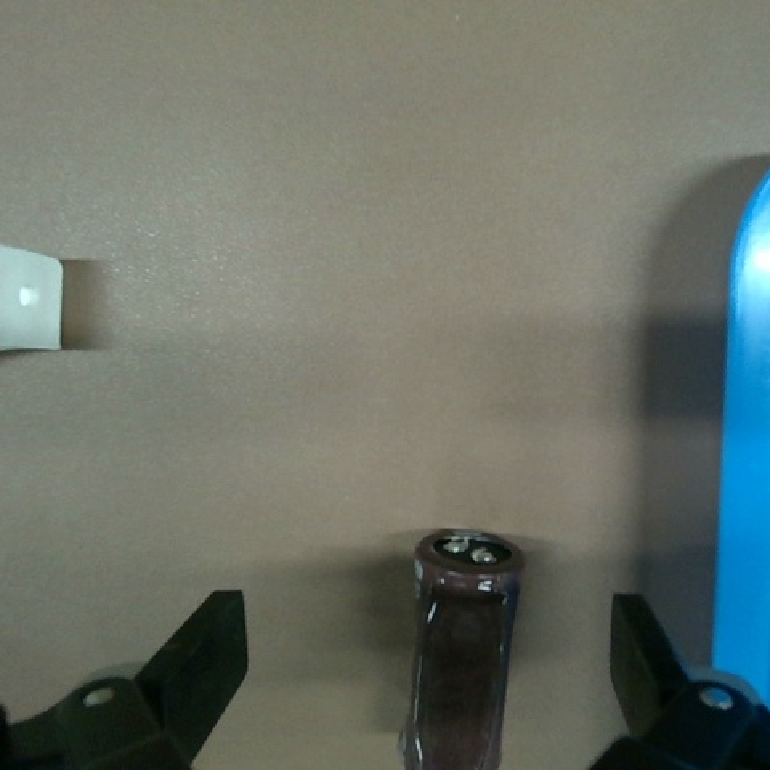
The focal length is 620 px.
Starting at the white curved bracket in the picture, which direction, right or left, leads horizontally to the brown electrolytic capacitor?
right

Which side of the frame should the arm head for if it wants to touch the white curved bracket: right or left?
left

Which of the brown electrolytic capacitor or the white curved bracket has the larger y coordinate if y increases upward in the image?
the white curved bracket

